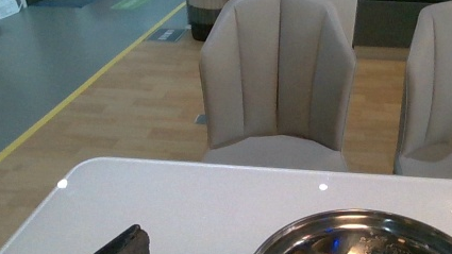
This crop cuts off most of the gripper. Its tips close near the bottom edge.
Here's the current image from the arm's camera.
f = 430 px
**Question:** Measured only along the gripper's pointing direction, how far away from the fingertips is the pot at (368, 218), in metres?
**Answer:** approximately 0.269 metres

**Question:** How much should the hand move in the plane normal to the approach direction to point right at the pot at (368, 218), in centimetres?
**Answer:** 8.1 centimetres right, 20.7 centimetres down

